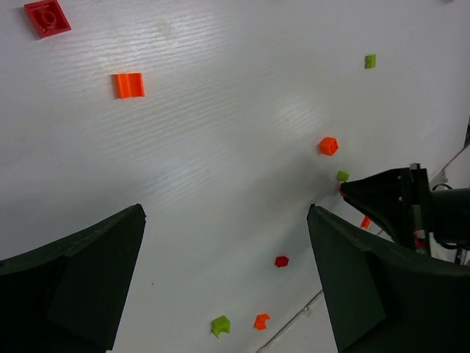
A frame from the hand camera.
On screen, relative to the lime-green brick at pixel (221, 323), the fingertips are higher.
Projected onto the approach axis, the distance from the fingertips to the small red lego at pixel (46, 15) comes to 9 centimeters.
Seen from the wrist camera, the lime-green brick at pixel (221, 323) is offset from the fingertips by 1 centimeter left.
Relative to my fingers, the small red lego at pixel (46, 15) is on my left.
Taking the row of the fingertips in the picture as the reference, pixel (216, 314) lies below it.
